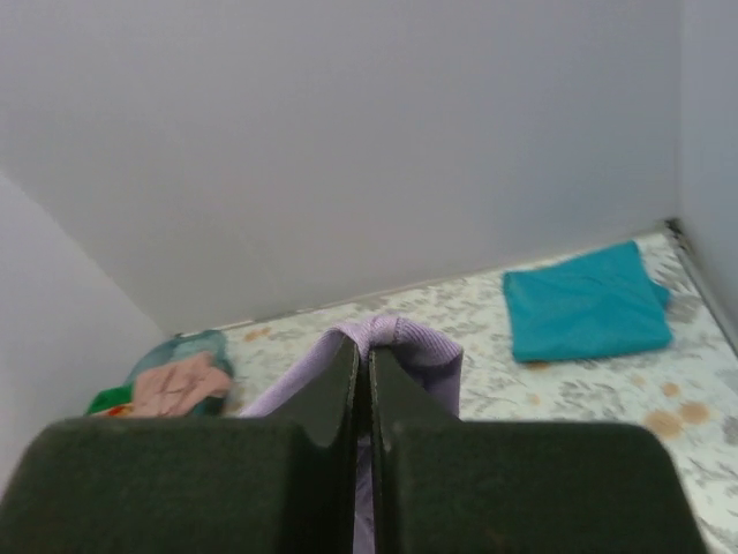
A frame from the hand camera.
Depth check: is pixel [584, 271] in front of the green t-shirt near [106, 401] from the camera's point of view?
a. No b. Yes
b.

